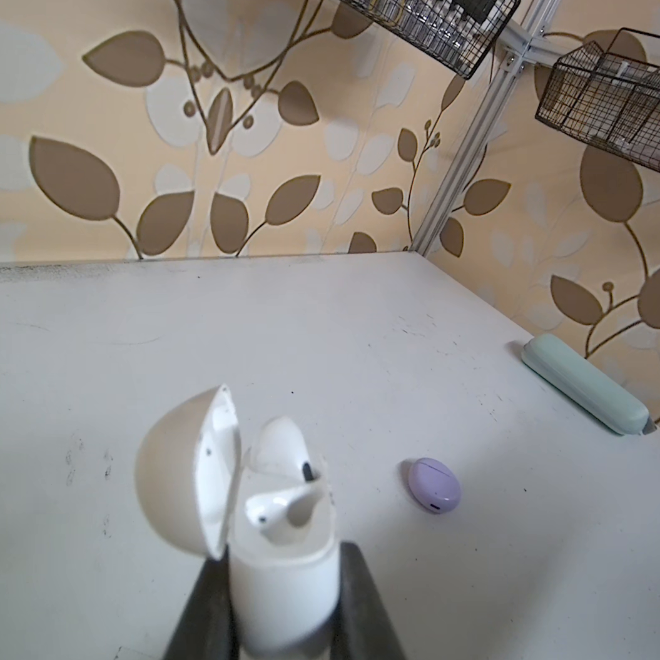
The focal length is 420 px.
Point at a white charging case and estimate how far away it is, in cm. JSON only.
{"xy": [284, 597], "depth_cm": 6.9}
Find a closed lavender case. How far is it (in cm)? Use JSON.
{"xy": [434, 484], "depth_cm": 38.2}
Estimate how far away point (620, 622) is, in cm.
35.6
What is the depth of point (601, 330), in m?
0.780
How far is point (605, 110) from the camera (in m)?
0.684
